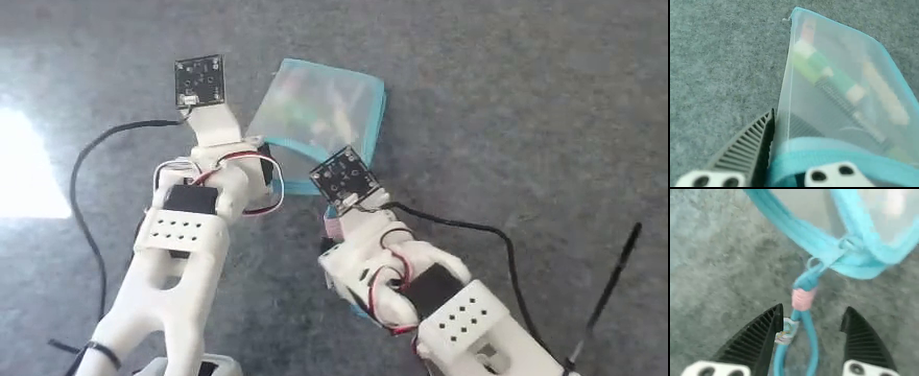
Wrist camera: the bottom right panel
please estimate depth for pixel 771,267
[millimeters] 203 millimeters
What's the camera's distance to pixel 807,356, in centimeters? 18.0 centimeters
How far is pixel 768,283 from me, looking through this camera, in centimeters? 19.9 centimeters
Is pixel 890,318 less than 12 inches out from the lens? Yes
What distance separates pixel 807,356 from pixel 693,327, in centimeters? 12.6 centimeters
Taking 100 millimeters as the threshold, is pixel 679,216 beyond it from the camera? Yes
